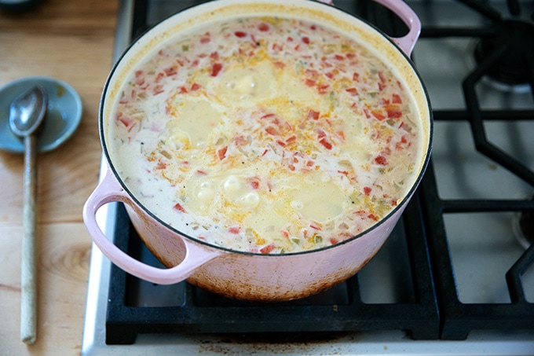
[INFO] object width the creamy soup at pixel (265, 134): 0.25 m
[INFO] the spoon bowl at pixel (28, 111) width estimate: 0.03 m
[INFO] sensor-to-spoon bowl at pixel (28, 111) distance: 0.91 m
[INFO] length estimate for the metal spoon at pixel (28, 130): 0.22 m
